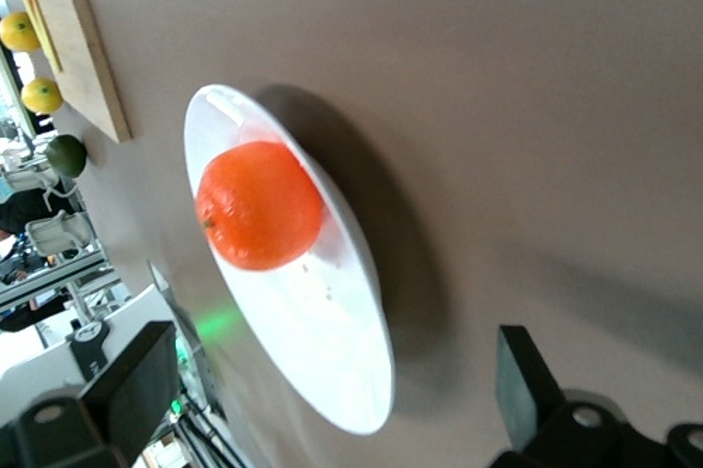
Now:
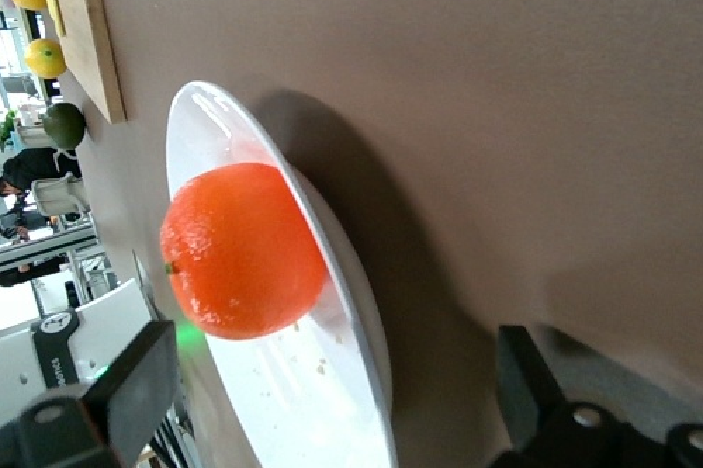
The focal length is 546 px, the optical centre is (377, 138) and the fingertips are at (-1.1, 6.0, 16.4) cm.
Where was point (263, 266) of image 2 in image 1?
[278, 211]
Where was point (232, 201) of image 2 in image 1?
[251, 168]
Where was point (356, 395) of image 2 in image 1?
[357, 307]
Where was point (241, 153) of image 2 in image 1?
[248, 137]
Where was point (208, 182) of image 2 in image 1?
[230, 157]
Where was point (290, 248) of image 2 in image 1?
[296, 196]
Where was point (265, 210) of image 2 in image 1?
[275, 172]
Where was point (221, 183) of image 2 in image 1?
[240, 157]
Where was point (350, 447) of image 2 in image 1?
[357, 345]
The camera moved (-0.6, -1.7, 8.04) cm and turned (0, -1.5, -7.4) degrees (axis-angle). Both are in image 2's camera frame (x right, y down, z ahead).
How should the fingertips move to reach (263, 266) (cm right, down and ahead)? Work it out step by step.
In image 1: (278, 211)
Lens distortion: small
With the camera's turn undone = (278, 211) rotated by (0, 1.5, 7.4) degrees = (284, 198)
Disparity in y = 198 - 266 = -68 px
Pixels from centre = 198 - 138 = 60 px
Depth = (focal length × move down - pixels from centre × move ahead) / disparity = (546 × (-1.7) - 60 × 8.04) / (-68) = (-928.2 - 482.4) / (-68) = -1410.6 / (-68) = 20.7 cm
Right of the camera = (x - centre x) × depth / focal length = (263 - 377) × 20.7 / 546 = -4.3 cm
Down from the camera = (y - centre y) × depth / focal length = (266 - 138) × 20.7 / 546 = 4.9 cm
Offset = (right, down, depth) - fingertips = (-4.3, 4.9, 20.7) - (-1.1, 6.0, 16.4) = (-3.2, -1.1, 4.3) cm
Between the fingers? no
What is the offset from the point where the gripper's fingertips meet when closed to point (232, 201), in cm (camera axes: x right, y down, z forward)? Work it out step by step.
In image 1: (251, 168)
Lens distortion: small
With the camera's turn undone = (251, 168) rotated by (0, 1.5, 7.4) degrees = (263, 152)
Disparity in y = 152 - 201 = -49 px
Pixels from centre = 152 - 138 = 14 px
Depth = (focal length × move down - pixels from centre × move ahead) / disparity = (546 × (-1.7) - 14 × 8.04) / (-49) = (-928.2 - 112.56) / (-49) = -1040.76 / (-49) = 21.2 cm
Right of the camera = (x - centre x) × depth / focal length = (232 - 377) × 21.2 / 546 = -5.6 cm
Down from the camera = (y - centre y) × depth / focal length = (201 - 138) × 21.2 / 546 = 2.4 cm
Offset = (right, down, depth) - fingertips = (-5.6, 2.4, 21.2) - (-1.1, 6.0, 16.4) = (-4.5, -3.6, 4.8) cm
Between the fingers? no
